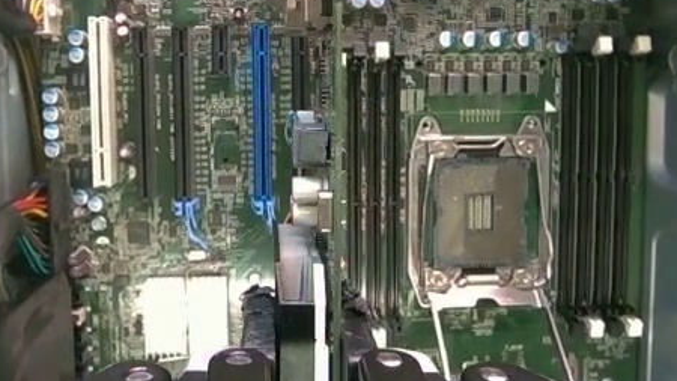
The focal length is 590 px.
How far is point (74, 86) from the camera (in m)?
0.308
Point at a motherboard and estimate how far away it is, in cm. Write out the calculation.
Location: (470, 65)
Endpoints: (47, 145), (643, 153)
Apparent size = √((643 - 47)² + (153 - 145)²) = 596 px
Physical size ≈ 31.6 cm
Depth = focal length × physical size / apparent size = 590 × 31.6 / 596 = 31.3 cm
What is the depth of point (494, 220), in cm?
31.6
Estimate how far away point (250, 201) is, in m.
0.315
